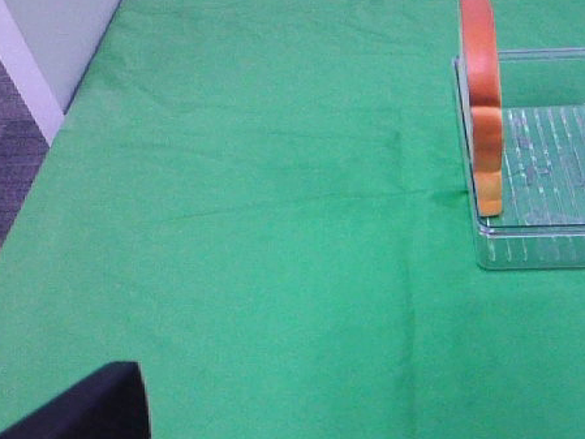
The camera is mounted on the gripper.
Prompt: How far do the arm's fingertips sit from the bread slice at column 478, row 39? (in cm) Answer in a sentence.
Response: The straight-line distance between the gripper tips and the bread slice at column 478, row 39 is 32.2cm.

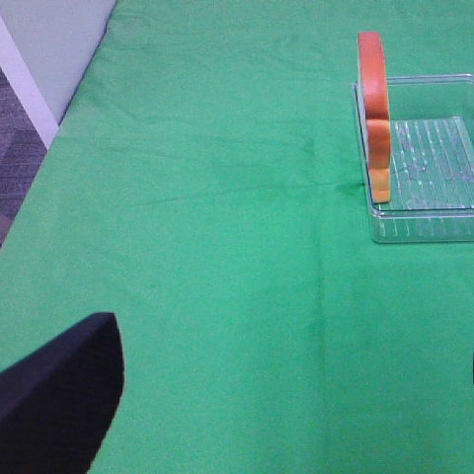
Prompt: How far do the arm's fingertips sit from the slice at column 372, row 71? (in cm) Answer in a sentence.
Response: The straight-line distance between the gripper tips and the slice at column 372, row 71 is 32.1cm.

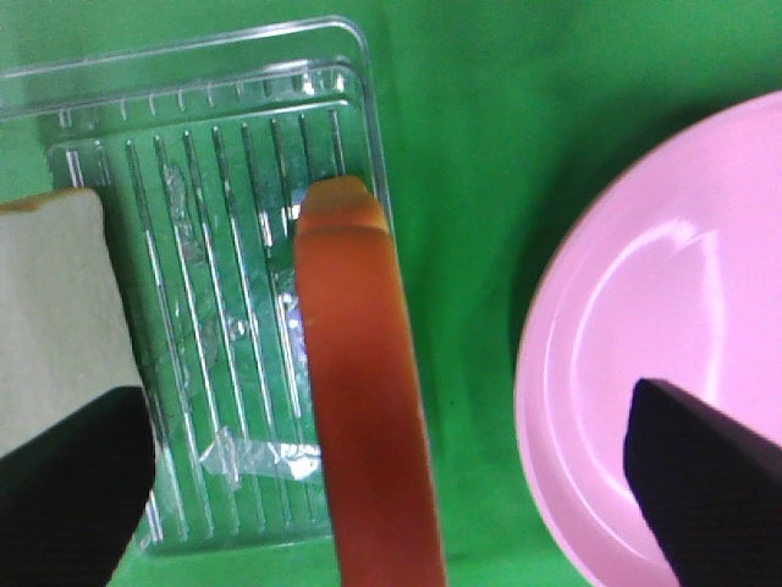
Prompt: How far do the arm's fingertips sit from the plate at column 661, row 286? (in cm) Answer in a sentence.
Response: The straight-line distance between the gripper tips and the plate is 14.8cm.

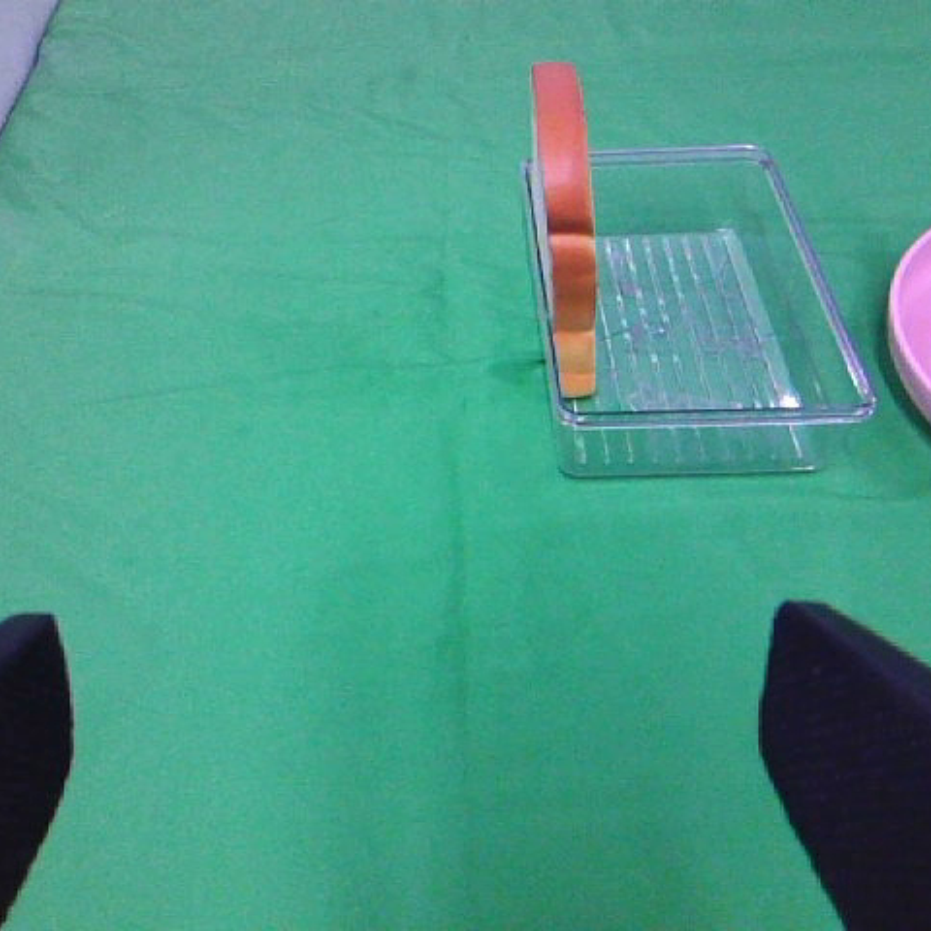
Prompt: How far do the arm's fingertips sit from the slice at column 561, row 134? (in cm) Answer in a sentence.
Response: The straight-line distance between the gripper tips and the slice at column 561, row 134 is 32.2cm.

